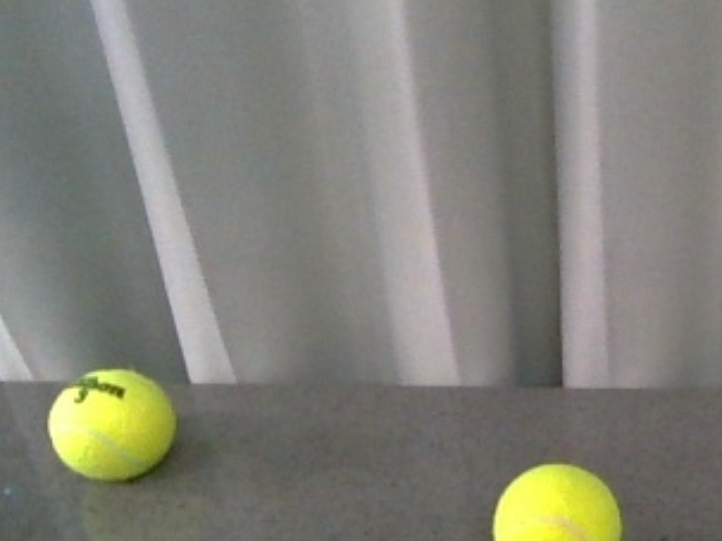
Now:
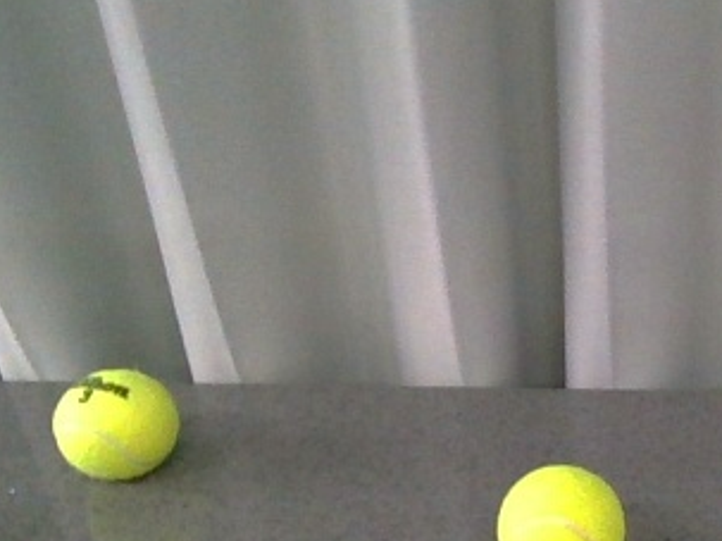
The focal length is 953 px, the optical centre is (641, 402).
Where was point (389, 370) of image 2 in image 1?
[386, 370]
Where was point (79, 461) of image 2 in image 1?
[75, 461]
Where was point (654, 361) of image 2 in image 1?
[650, 359]
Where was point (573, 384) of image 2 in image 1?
[569, 383]
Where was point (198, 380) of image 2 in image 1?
[195, 380]
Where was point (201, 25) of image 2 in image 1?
[196, 25]
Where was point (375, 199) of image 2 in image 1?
[371, 198]
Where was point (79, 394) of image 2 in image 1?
[75, 395]
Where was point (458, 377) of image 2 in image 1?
[455, 377]
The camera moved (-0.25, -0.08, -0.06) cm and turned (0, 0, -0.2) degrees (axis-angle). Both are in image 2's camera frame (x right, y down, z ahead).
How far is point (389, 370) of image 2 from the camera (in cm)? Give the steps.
In image 1: (386, 370)
Lens distortion: small
Corrected for the turn = (386, 370) rotated by (0, 0, 0.2) degrees = (386, 369)
Shift in x = 386 - 389 = -3 px, too small to triangulate
Depth by eye ≈ 74.4 cm
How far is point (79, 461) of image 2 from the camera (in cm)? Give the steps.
In image 1: (75, 461)
Lens distortion: small
Corrected for the turn = (75, 461) rotated by (0, 0, 0.2) degrees = (75, 459)
Shift in x = 75 - 79 = -4 px, too small to triangulate
Depth by eye ≈ 57.5 cm
